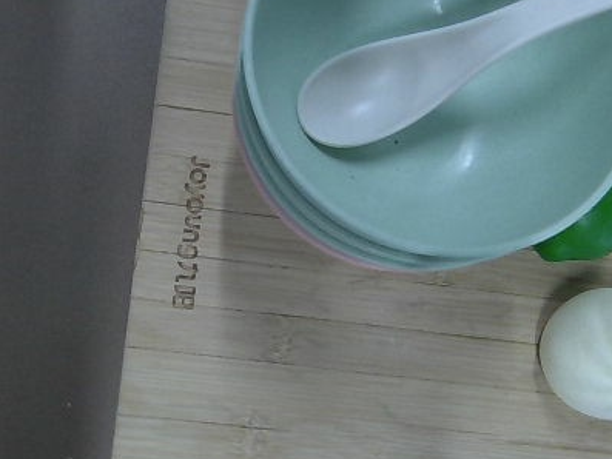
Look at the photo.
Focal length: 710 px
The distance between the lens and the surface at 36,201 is 32.3 cm.
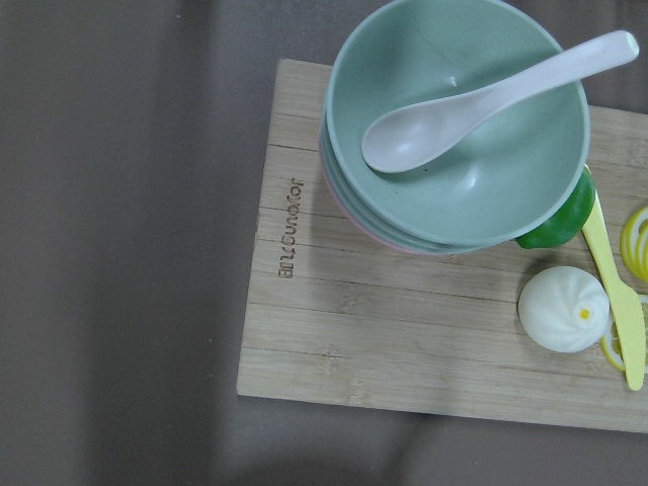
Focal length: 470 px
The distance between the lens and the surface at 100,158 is 33.0 cm.
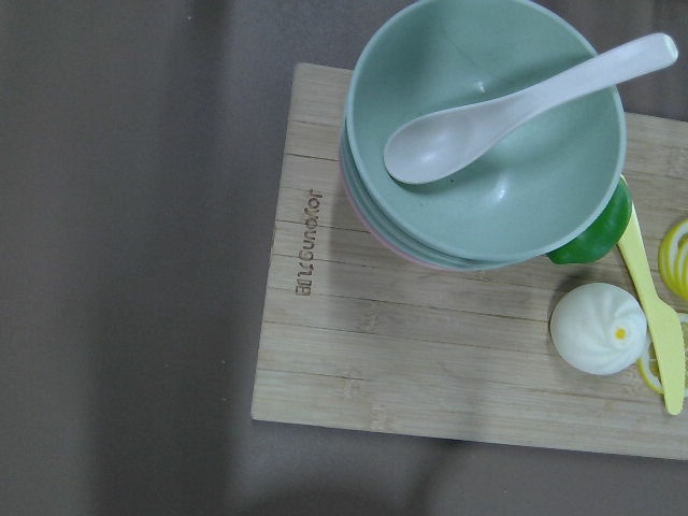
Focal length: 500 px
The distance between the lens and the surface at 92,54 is 33.2 cm.
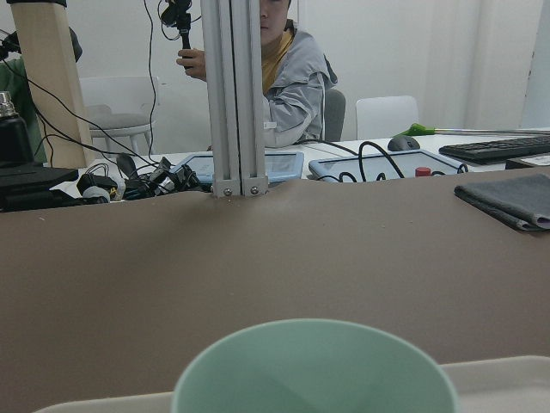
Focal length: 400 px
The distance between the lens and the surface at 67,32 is 100.0 cm.
